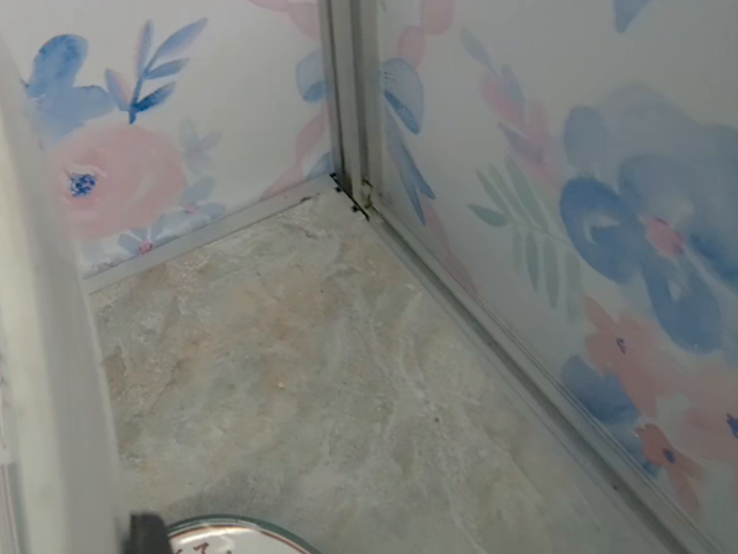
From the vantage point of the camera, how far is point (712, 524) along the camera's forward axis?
50.3 cm

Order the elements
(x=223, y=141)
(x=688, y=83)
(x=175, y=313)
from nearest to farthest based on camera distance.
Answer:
1. (x=688, y=83)
2. (x=175, y=313)
3. (x=223, y=141)

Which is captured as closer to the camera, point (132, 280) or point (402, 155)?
point (132, 280)

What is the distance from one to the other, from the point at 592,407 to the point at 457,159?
18.1cm

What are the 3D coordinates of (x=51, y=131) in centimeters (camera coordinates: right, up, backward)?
(-25.6, 11.1, -48.9)

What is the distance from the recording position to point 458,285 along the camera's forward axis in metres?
0.637

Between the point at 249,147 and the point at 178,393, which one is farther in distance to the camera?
the point at 249,147

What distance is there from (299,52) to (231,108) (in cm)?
7.5

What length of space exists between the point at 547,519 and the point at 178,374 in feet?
0.820

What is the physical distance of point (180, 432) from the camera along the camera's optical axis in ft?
1.602

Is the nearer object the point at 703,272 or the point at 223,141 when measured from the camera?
the point at 703,272

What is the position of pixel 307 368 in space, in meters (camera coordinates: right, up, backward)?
(-0.049, -0.065, -0.525)

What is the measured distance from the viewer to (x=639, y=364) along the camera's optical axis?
489 mm

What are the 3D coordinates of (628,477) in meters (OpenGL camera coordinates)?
(0.149, -0.116, -0.537)

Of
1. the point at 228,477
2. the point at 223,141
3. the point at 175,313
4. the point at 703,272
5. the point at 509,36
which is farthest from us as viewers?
the point at 223,141

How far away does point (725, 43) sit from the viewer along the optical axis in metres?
0.336

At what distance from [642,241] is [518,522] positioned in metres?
0.167

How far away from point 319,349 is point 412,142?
0.190 meters

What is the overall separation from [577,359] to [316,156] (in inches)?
10.67

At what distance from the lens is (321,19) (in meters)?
0.569

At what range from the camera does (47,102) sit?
0.473 meters

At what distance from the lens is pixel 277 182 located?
26.09 inches

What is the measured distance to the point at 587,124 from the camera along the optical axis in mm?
425
